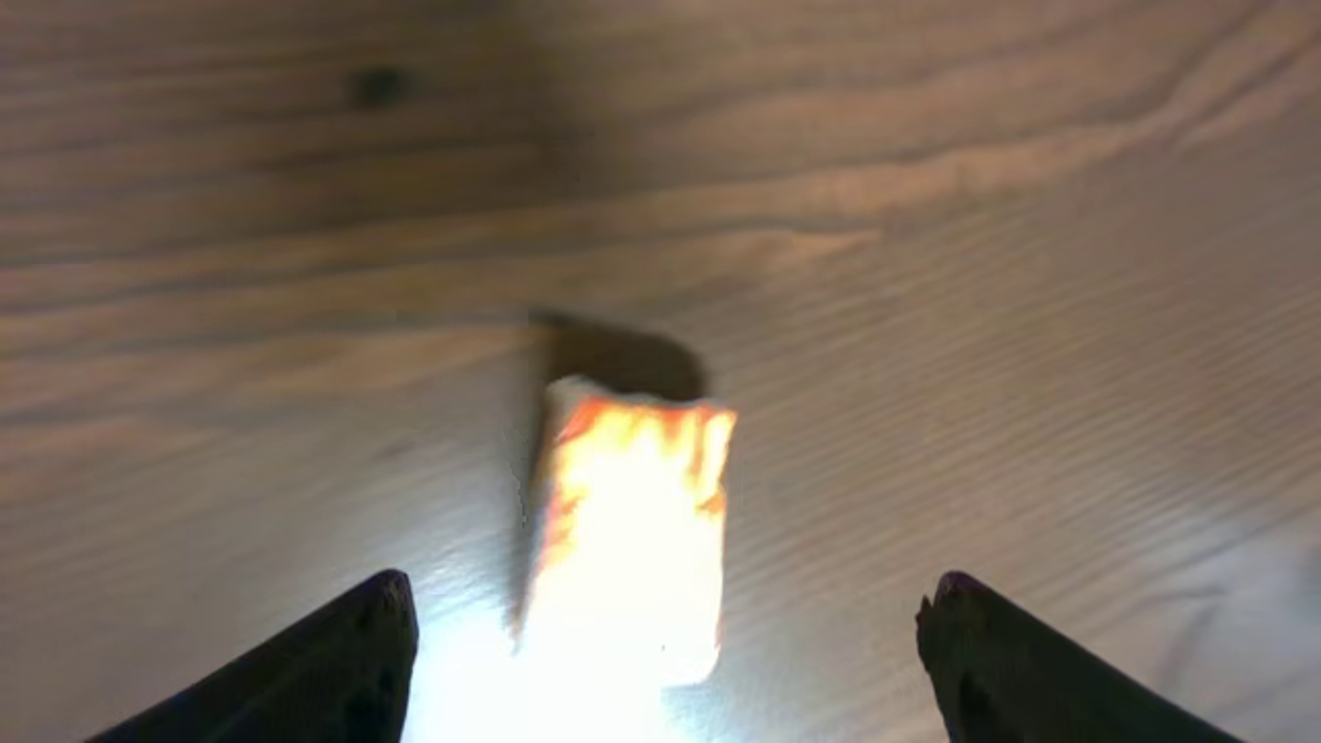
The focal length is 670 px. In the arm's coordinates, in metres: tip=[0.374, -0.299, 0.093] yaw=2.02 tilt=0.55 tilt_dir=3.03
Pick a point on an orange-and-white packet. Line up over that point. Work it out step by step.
Orange-and-white packet: at (622, 616)
Spot straight below the gripper: (571, 511)
Gap right in the picture ≈ 0.013 m
Gap up in the picture ≈ -0.028 m
Picture right, in the arm's axes = (cos(yaw), sin(yaw)) = (cos(2.02), sin(2.02)) = (-0.434, 0.901)
Picture up, in the arm's axes = (-sin(yaw), cos(yaw)) = (-0.901, -0.434)
Move = gap right * picture right + gap up * picture up = 0.013 * (-0.434, 0.901) + (-0.028) * (-0.901, -0.434) = (0.020, 0.024) m
Goal = tip + move = (0.374, -0.299) + (0.020, 0.024) = (0.394, -0.275) m
Distance to move = sqrt(0.020^2 + 0.024^2) = 0.031 m
Lined up to begin with (within 0.02 m)? 0.031 >= 0.02, so no
